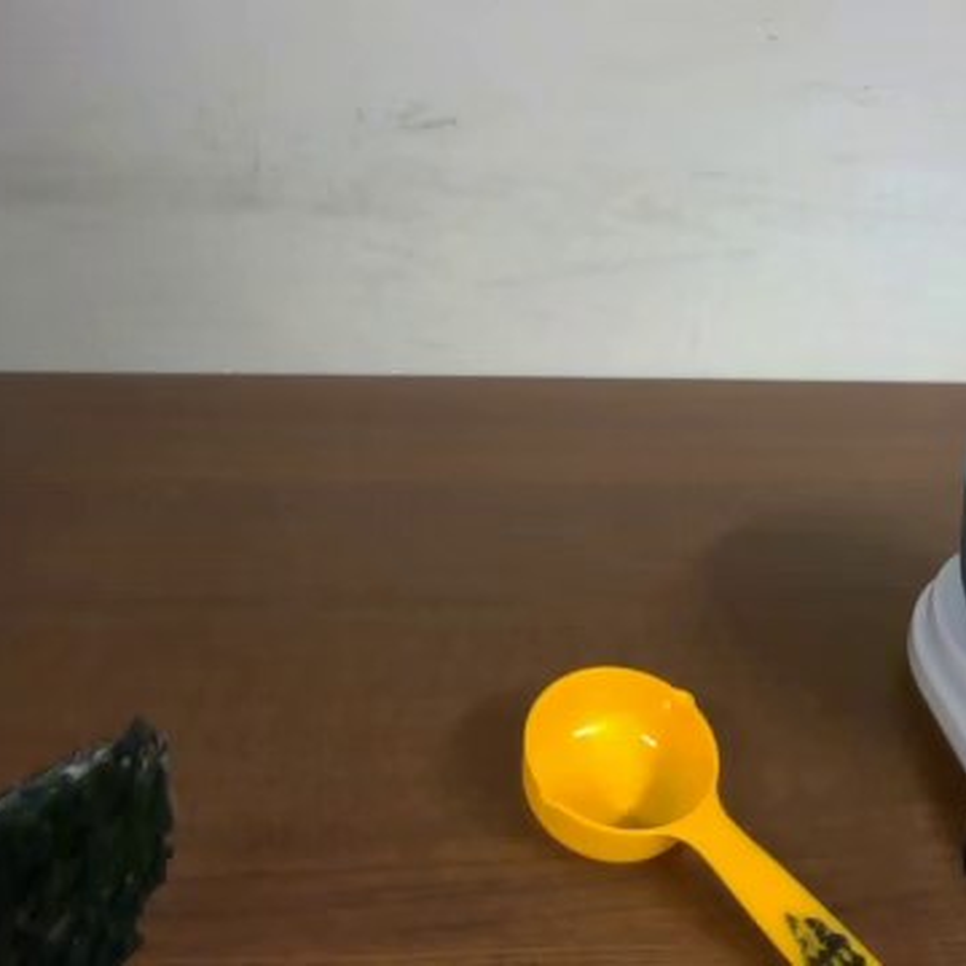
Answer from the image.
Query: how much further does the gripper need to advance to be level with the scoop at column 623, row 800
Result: 151 millimetres
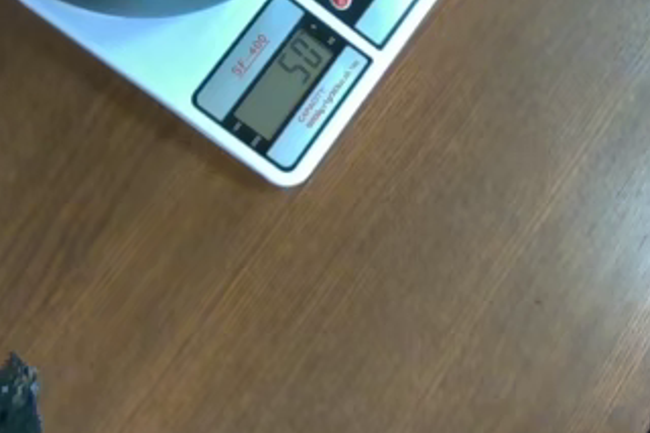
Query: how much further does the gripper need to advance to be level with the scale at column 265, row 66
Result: 223 millimetres
